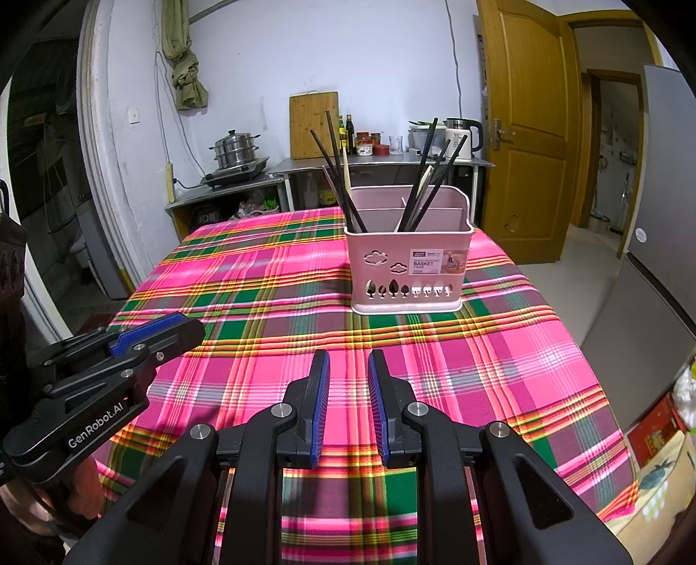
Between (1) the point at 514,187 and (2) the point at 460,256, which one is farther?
(1) the point at 514,187

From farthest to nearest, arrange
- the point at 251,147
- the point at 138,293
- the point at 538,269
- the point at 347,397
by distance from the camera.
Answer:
the point at 538,269, the point at 251,147, the point at 138,293, the point at 347,397

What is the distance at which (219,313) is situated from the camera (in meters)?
0.372

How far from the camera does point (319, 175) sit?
1.532 meters

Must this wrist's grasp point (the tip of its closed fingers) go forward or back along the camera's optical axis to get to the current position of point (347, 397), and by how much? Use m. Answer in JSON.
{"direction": "forward", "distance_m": 0.118}

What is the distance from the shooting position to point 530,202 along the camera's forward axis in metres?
1.377

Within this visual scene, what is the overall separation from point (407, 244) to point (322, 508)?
0.269 m

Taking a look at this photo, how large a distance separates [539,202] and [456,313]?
167.3cm

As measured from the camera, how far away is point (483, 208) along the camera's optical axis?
1438 millimetres

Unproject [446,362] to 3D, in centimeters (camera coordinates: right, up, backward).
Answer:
(10.8, -7.5, -26.9)

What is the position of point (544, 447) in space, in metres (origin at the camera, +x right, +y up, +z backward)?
(0.184, -0.144, -0.165)

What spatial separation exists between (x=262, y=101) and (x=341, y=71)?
21.26 inches

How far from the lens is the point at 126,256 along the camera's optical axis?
1.075 meters

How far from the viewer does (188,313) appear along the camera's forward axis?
14.79 inches

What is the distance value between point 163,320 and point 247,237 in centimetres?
48.4

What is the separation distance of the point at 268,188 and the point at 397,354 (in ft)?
4.243

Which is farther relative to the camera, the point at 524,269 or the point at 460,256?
the point at 524,269

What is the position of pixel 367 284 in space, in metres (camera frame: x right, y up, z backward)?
(0.026, 0.009, -0.327)

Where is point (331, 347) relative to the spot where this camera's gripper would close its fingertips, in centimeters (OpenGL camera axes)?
(-1.8, -2.6, -17.2)

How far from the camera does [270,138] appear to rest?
4.951 ft

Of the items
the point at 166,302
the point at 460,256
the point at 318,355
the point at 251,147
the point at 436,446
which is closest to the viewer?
the point at 436,446

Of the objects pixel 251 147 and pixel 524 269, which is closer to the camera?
pixel 251 147

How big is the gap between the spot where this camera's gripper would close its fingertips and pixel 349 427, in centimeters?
12.5

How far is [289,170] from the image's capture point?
1226 millimetres

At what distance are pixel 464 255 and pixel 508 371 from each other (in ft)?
0.466

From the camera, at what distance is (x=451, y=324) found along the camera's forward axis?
1.020ft

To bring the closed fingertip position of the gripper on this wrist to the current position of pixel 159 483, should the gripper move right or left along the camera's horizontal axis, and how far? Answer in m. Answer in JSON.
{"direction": "left", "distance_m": 0.051}
